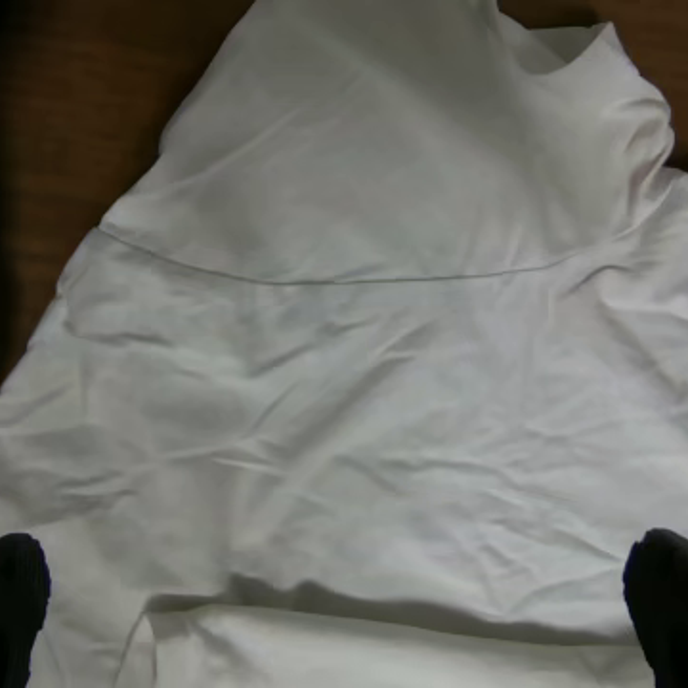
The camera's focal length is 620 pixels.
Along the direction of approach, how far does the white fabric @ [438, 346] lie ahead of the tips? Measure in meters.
0.153 m
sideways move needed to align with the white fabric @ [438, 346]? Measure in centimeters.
4.0 cm right
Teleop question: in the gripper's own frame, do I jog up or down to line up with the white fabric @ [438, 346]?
down
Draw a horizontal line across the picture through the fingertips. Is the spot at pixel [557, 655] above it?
no
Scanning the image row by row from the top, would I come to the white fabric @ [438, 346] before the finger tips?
yes
